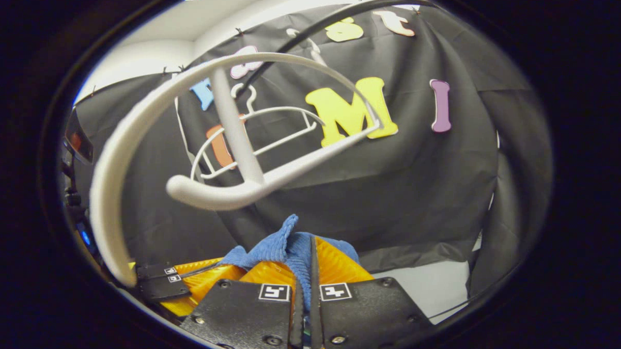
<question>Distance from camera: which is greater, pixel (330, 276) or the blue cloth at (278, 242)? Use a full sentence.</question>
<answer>Between the blue cloth at (278, 242) and pixel (330, 276), the one that lies farther from the camera is the blue cloth at (278, 242).</answer>
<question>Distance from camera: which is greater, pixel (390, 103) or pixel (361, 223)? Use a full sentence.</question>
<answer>Between pixel (361, 223) and pixel (390, 103), the one that lies farther from the camera is pixel (361, 223).</answer>
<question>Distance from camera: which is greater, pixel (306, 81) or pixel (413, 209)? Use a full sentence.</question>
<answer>Between pixel (413, 209) and pixel (306, 81), the one that lies farther from the camera is pixel (413, 209).</answer>
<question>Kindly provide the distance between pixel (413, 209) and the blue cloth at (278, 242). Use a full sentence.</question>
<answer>In the real scene, pixel (413, 209) and the blue cloth at (278, 242) are separated by 35.9 inches, point to point.</answer>
